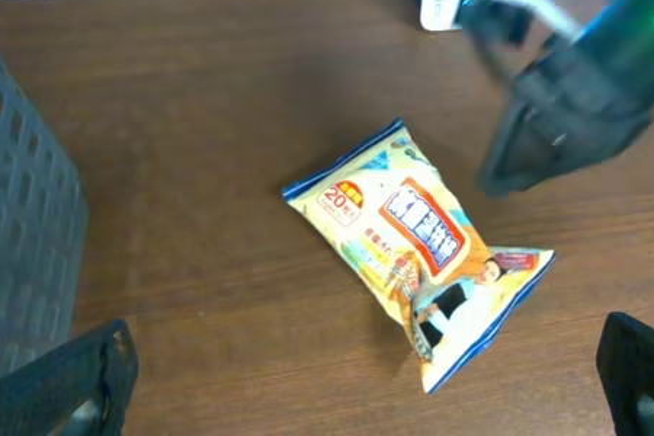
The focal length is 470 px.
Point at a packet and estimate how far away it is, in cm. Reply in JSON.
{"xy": [448, 284], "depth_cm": 36.0}
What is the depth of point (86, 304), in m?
0.393
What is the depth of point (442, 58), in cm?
54.5
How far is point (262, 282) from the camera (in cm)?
40.9
